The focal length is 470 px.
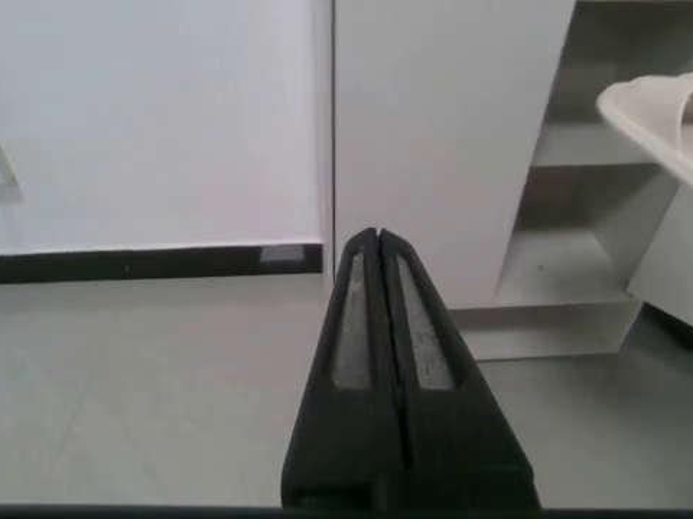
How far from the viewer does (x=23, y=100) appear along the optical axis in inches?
25.59

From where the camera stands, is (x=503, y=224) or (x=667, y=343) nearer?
(x=503, y=224)

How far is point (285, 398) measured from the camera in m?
0.671

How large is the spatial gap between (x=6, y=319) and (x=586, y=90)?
993 mm

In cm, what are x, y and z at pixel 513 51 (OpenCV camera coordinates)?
(15.5, -19.6, 44.3)

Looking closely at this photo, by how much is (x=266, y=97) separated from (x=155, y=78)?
6.13 inches

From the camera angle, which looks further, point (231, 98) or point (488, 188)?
point (231, 98)

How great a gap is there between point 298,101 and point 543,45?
35.6 centimetres

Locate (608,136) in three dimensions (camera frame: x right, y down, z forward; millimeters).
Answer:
(354, -167, 640)

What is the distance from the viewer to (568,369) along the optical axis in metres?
0.737

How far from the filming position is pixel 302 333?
75.8 centimetres

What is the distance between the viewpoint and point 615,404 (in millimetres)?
694

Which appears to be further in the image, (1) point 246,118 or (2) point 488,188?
(1) point 246,118

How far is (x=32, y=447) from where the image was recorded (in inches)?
23.82

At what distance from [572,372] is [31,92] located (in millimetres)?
900

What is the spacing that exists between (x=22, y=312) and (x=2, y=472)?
0.281 meters

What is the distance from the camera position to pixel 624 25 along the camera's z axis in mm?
650

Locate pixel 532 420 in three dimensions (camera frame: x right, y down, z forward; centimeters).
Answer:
(26.2, 22.9, 66.6)

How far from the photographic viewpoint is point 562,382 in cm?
71.7

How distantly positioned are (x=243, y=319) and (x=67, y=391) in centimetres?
27.4

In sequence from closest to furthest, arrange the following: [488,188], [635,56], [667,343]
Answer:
[488,188] → [635,56] → [667,343]

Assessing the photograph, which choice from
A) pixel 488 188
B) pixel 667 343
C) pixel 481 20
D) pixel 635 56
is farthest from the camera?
pixel 667 343

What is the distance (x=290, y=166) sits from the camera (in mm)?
744
